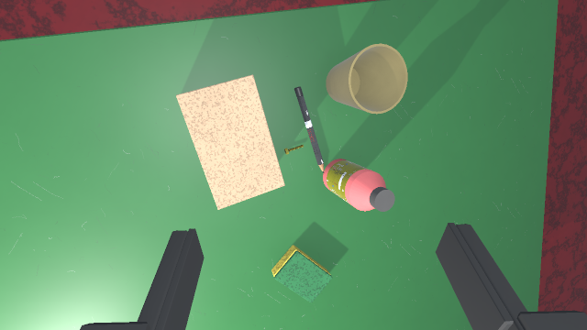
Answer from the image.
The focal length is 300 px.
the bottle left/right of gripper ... right
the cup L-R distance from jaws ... right by 0.12 m
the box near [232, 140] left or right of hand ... left
